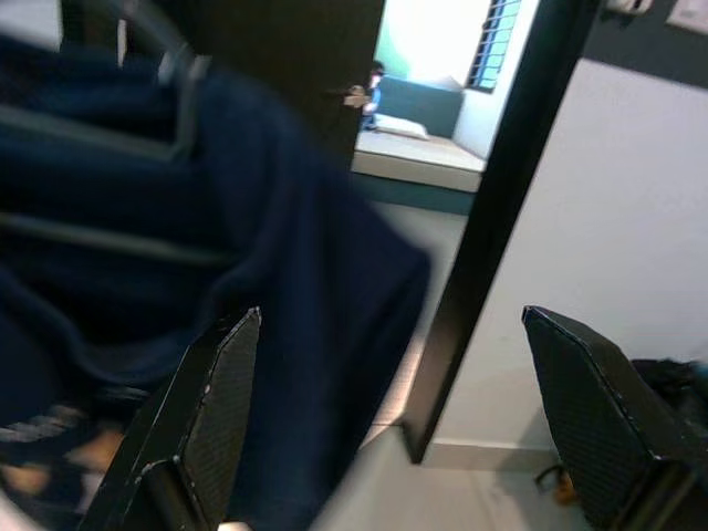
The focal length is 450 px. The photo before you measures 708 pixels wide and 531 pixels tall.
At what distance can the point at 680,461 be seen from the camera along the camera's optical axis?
0.213 ft

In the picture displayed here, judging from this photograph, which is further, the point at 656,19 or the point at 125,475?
the point at 656,19

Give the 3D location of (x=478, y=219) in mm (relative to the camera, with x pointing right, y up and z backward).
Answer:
(265, 81, -940)

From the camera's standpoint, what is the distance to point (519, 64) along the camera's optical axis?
87.6 cm

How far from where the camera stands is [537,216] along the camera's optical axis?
33.72 inches

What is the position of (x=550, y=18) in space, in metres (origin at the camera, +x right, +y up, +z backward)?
(0.362, 0.437, -0.811)

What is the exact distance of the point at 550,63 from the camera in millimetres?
800

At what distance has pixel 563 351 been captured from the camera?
3.60 inches

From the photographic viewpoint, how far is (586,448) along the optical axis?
0.081 m

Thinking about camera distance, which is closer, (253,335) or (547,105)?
(253,335)

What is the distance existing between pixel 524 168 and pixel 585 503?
83.5 cm

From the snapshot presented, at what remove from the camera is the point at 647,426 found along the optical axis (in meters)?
0.070

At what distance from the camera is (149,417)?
7.5cm

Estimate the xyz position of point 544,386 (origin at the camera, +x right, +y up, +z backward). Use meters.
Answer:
(0.043, -0.029, -0.099)

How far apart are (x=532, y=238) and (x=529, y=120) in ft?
0.736

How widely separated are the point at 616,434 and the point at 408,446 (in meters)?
1.085

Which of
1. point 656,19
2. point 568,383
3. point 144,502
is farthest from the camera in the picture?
point 656,19

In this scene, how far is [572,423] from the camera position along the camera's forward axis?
0.086m

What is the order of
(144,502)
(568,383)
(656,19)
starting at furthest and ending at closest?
1. (656,19)
2. (568,383)
3. (144,502)

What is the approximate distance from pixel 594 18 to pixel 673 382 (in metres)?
0.682

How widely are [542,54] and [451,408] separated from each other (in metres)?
0.740

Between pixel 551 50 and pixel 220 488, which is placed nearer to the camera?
pixel 220 488

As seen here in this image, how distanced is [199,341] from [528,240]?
867mm
